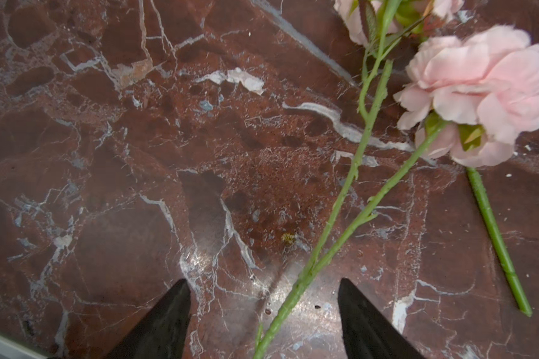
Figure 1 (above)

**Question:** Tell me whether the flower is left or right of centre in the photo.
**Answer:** Right.

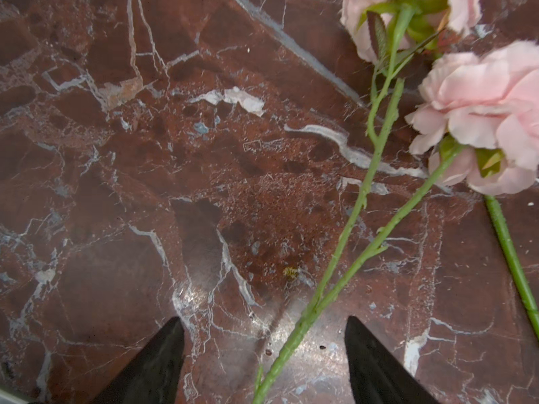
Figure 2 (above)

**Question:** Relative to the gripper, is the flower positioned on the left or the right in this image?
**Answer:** Right.

